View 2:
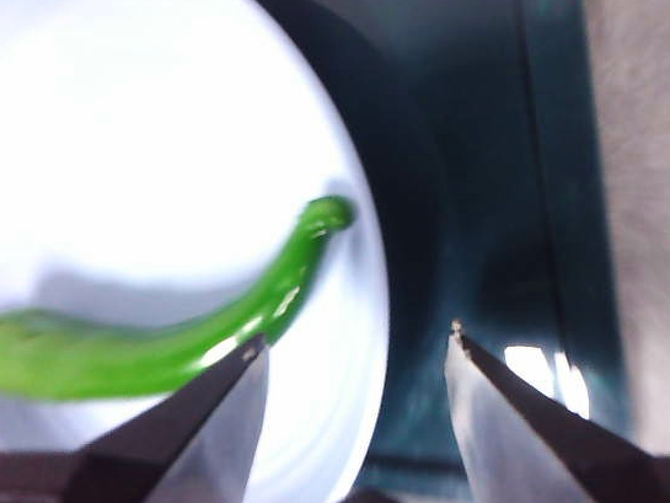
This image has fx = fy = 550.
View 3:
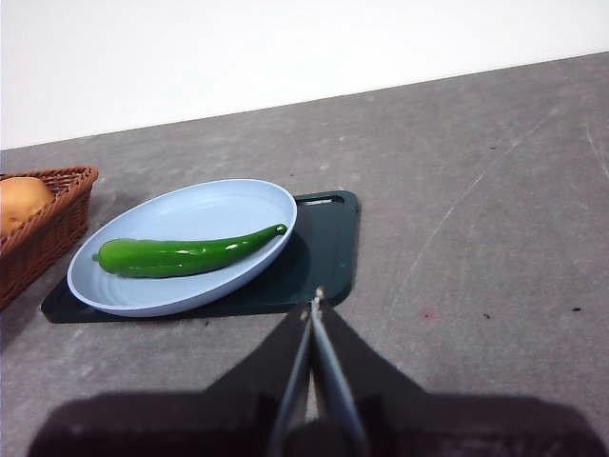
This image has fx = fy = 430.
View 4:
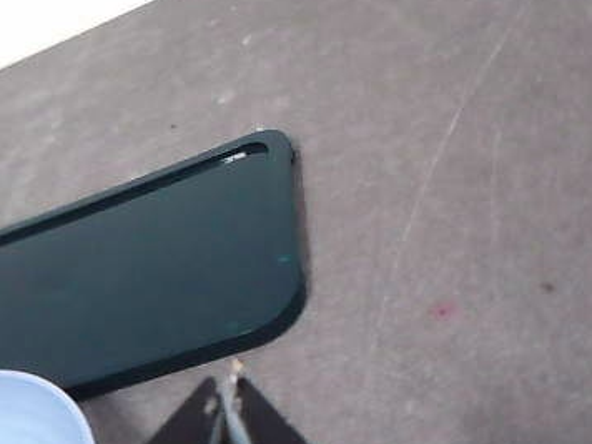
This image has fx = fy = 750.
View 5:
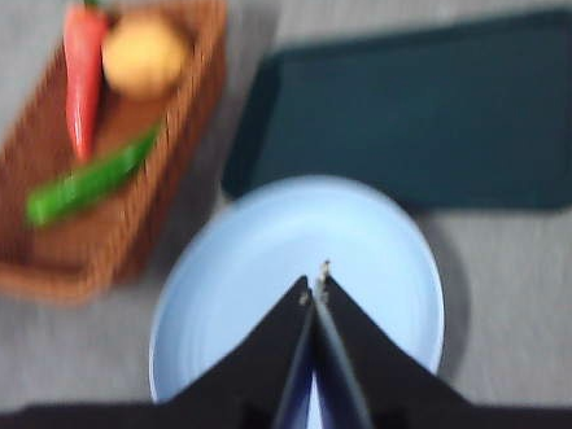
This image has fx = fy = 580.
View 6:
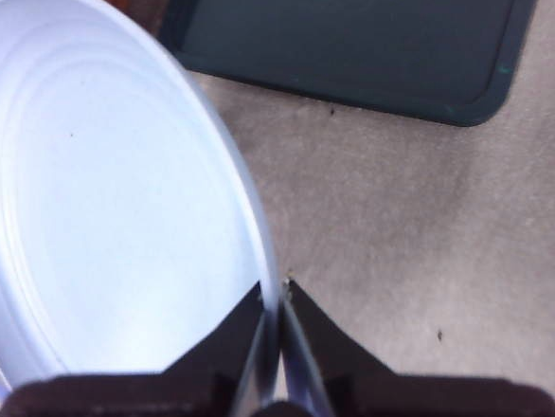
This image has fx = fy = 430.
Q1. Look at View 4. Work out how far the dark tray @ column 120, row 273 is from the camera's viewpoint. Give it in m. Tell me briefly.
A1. 0.384 m from the camera.

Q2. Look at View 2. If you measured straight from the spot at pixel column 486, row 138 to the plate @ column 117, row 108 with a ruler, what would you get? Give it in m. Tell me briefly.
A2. ~0.126 m

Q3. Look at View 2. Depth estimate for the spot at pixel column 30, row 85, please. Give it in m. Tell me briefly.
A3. Roughly 0.200 m from the viewpoint.

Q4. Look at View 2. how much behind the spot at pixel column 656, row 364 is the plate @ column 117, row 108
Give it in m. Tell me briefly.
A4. Roughly 0.059 m.

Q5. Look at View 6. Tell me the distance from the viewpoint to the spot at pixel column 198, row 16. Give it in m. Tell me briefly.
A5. I'd say 0.354 m.

